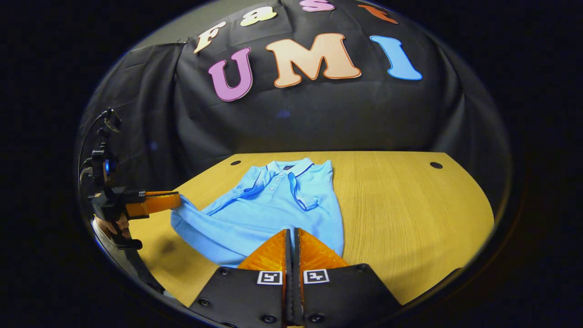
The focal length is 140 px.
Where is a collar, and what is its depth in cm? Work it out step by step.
Position in the image: (300, 164)
Opposite edges: (267, 170), (310, 166)
Span in the image = sqrt((310 - 267)^2 + (170 - 166)^2) = 43 px
Physical span ≈ 15.1 cm
Depth = focal length * physical span / span in the image = 140 * 15.1 / 43 = 49.2 cm
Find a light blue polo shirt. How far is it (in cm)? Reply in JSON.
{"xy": [282, 197], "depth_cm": 35.4}
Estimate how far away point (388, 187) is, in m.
0.31
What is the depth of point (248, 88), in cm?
55.0
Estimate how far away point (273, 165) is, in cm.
53.3
